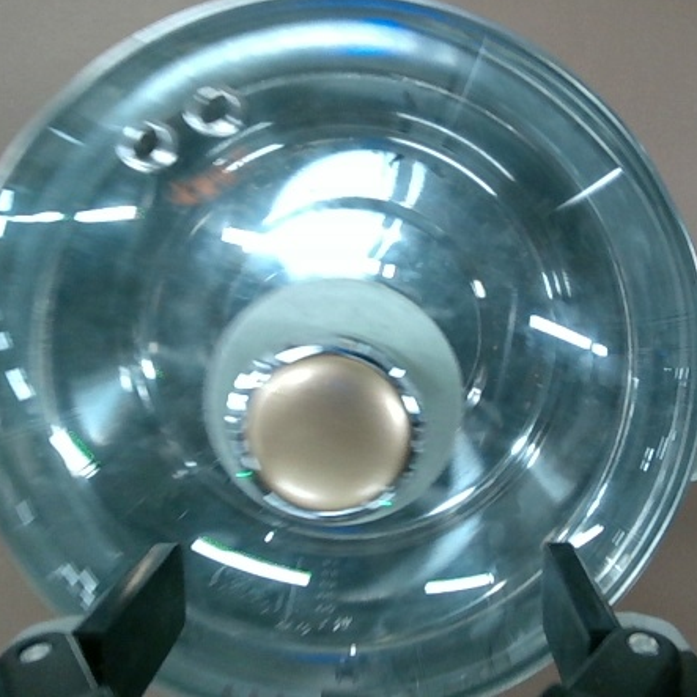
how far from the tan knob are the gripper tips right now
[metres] 0.044 m
